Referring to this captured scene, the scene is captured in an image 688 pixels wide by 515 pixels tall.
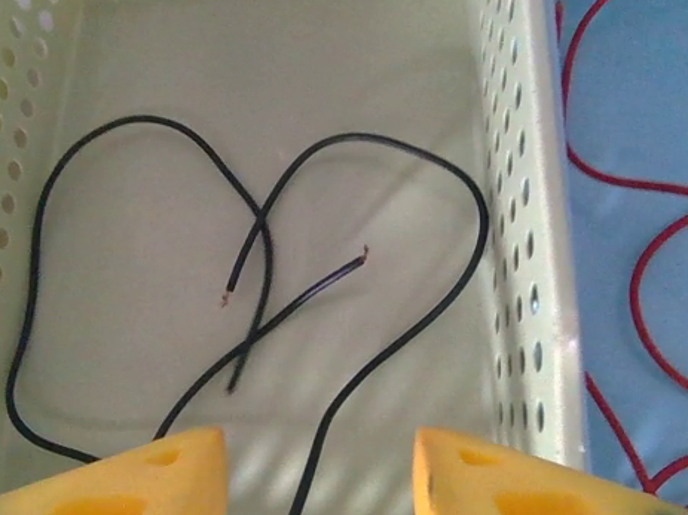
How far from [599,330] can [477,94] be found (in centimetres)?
10.4

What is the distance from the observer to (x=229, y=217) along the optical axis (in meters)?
0.24

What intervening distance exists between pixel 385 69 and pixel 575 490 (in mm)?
209

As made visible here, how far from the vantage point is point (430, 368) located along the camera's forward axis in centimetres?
21.9

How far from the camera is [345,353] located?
0.22 m

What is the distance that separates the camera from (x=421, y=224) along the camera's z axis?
0.23m

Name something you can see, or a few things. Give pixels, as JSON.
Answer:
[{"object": "loose black cable", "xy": [455, 294]}]

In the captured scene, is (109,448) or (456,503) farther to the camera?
(109,448)

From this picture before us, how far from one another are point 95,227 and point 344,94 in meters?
0.12

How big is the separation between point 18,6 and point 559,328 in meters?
0.25

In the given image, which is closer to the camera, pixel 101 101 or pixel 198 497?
pixel 198 497

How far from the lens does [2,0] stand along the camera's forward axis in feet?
0.75

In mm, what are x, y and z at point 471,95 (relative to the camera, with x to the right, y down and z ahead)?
(53, -67, 242)

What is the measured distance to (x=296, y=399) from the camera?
22.2 cm

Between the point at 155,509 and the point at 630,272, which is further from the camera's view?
the point at 630,272

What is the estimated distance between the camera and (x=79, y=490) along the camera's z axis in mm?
70

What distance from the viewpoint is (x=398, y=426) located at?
0.21m

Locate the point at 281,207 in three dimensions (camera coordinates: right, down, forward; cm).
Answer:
(-2.6, -2.1, 24.1)
